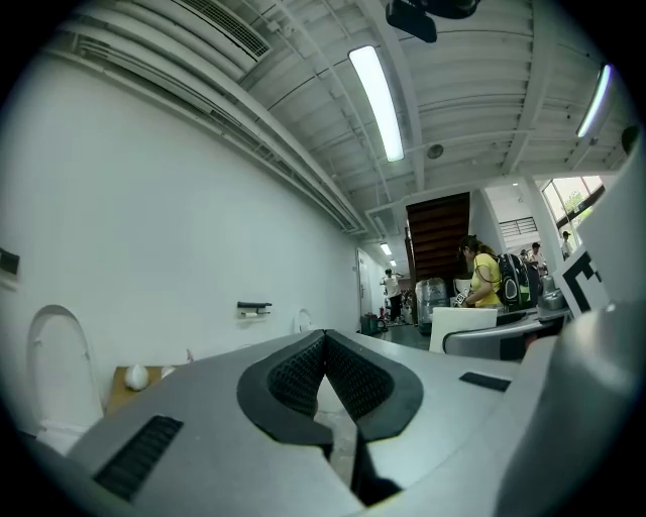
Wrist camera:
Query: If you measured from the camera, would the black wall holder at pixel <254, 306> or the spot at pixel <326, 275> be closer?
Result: The black wall holder at pixel <254, 306>
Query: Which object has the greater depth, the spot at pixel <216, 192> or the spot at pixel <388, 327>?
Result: The spot at pixel <388, 327>
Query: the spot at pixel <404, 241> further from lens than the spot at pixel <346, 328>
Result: Yes
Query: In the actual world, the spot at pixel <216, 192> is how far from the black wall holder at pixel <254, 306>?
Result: About 1.05 m
